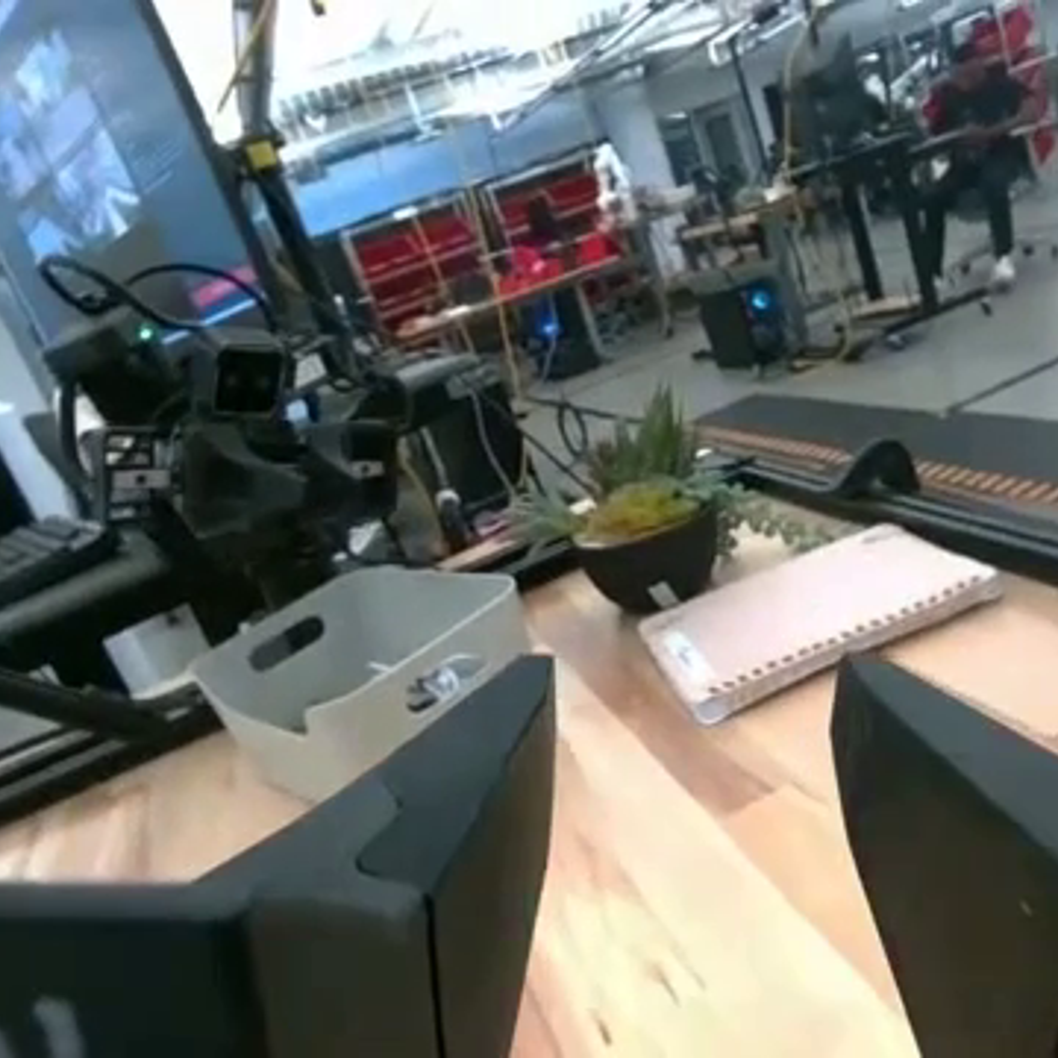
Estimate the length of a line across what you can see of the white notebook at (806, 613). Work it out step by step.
Physical size ≈ 18.0 cm
Edges: (669, 675), (945, 552)
Apparent size = √((945 − 669)² + (675 − 552)²) = 302 px
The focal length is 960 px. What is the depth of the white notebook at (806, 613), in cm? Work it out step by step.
Depth = focal length × physical size ÷ apparent size = 960 × 18.0 ÷ 302 = 57.2 cm
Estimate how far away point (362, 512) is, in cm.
60.9
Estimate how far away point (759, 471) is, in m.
0.820
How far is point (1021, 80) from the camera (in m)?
5.391
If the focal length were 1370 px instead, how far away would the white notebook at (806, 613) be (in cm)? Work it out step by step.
Depth = focal length × physical size ÷ apparent size = 1370 × 18.0 ÷ 302 = 81.7 cm
